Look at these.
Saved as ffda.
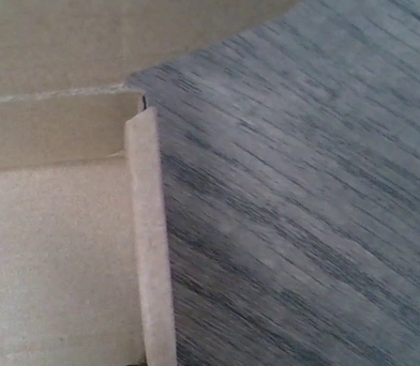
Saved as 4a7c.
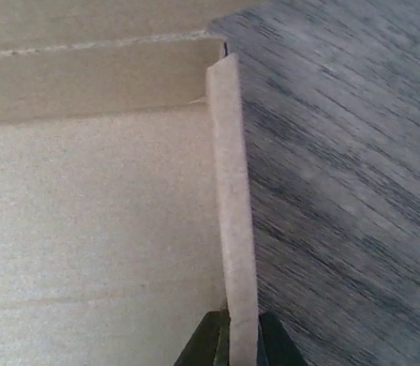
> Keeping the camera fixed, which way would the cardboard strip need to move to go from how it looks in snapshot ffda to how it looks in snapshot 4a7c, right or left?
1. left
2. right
2
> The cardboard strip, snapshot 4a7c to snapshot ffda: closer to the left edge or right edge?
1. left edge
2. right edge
1
